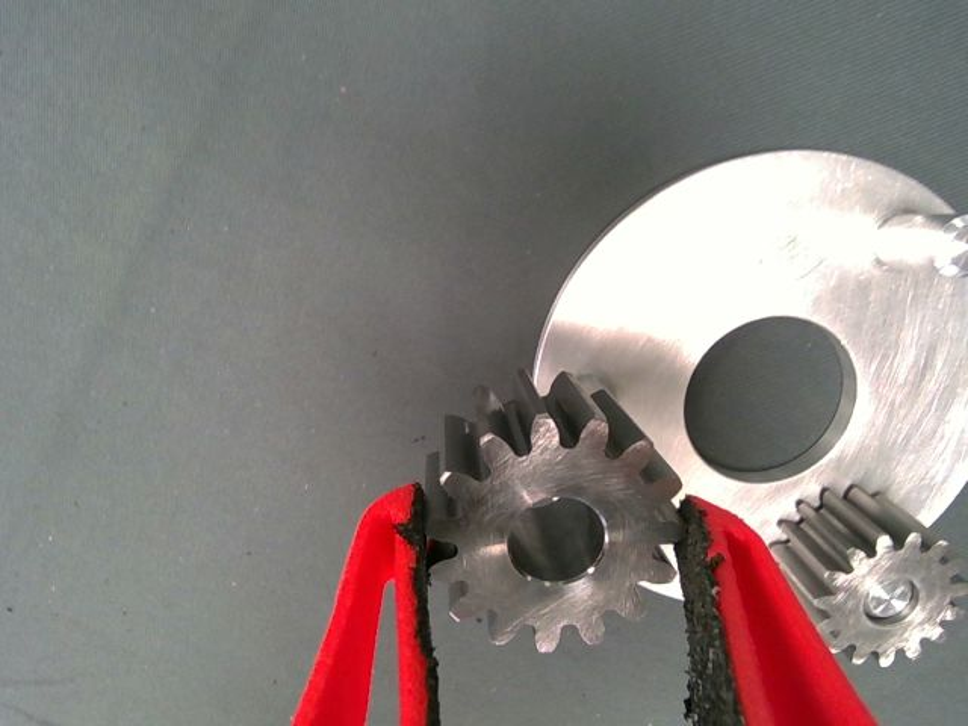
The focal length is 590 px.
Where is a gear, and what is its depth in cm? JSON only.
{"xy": [554, 530], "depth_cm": 9.7}
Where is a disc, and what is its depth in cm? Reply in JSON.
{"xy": [787, 273], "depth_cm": 15.2}
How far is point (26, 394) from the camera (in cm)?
16.6
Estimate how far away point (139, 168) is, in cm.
14.9
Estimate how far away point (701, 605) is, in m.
0.08
